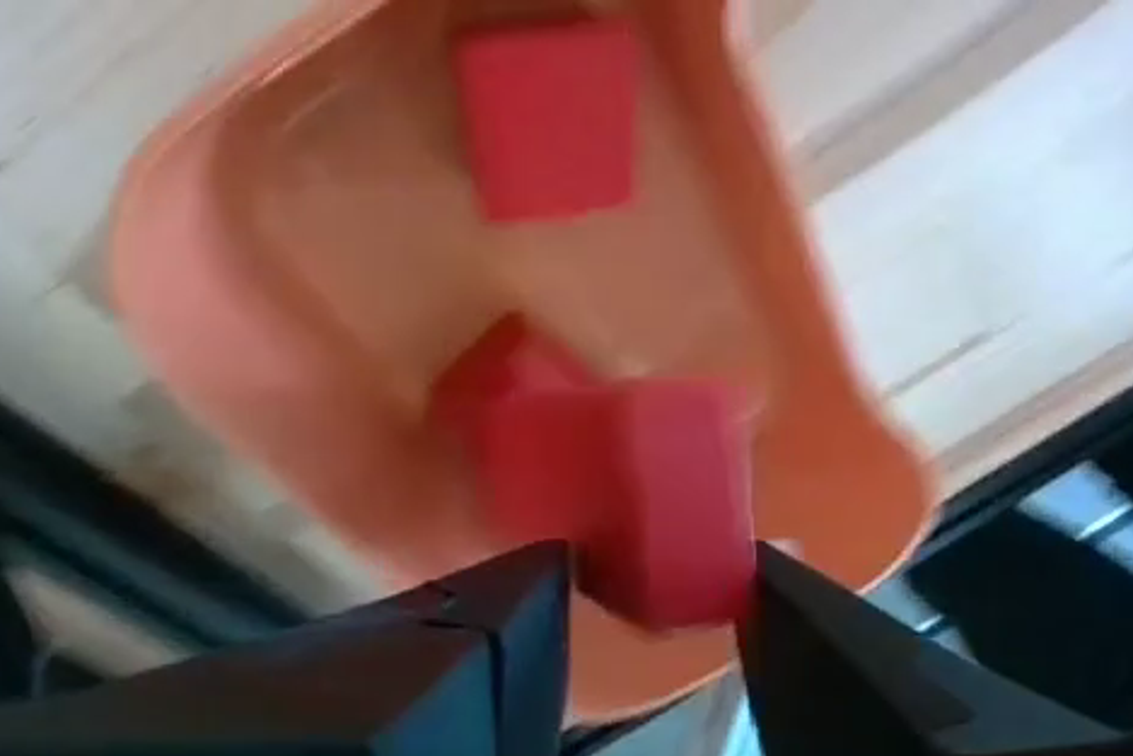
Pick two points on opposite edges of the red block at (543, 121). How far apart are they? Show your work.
Actual span ≈ 3.3 cm
Edges: (466, 130), (634, 111)
Apparent span = √((634 − 466)² + (130 − 111)²) = 169 px
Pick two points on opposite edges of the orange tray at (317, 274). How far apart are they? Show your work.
Actual span ≈ 14.1 cm
Edges: (114, 294), (824, 294)
Apparent span = 824 − 114 = 710 px
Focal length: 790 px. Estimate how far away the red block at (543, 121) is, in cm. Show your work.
Depth = focal length × actual span / apparent span = 790 × 3.3 / 169 = 15.4 cm
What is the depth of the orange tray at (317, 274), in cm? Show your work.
Depth = focal length × actual span / apparent span = 790 × 14.1 / 710 = 15.7 cm
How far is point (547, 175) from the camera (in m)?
0.154
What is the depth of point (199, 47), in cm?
14.6
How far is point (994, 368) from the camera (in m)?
0.248
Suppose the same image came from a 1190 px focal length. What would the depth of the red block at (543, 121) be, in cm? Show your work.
Depth = focal length × actual span / apparent span = 1190 × 3.3 / 169 = 23.2 cm
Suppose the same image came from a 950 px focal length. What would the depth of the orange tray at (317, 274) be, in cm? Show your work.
Depth = focal length × actual span / apparent span = 950 × 14.1 / 710 = 18.9 cm
